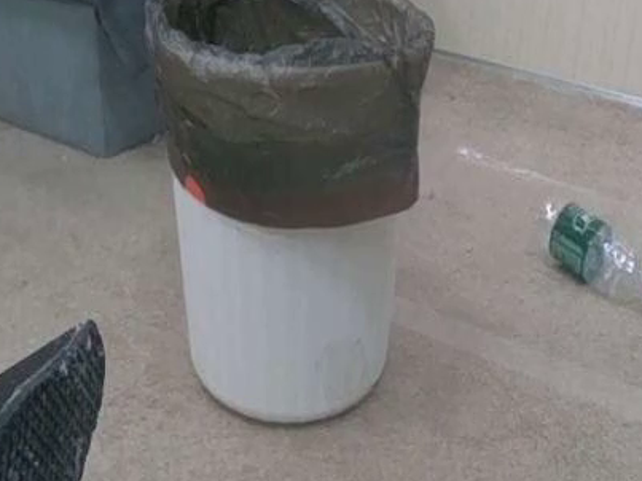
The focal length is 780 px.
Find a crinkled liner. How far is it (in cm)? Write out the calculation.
Position in the image: (287, 77)
Edges: (157, 78), (417, 106)
Size in the image = sqrt((417 - 157)**2 + (106 - 78)**2) = 262 px
True size ~ 20.2 cm
Distance from the camera = focal length * true size / size in the image = 780 * 20.2 / 262 = 60.1 cm
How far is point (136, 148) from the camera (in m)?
1.151
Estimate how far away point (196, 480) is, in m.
0.649
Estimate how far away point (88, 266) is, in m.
0.899
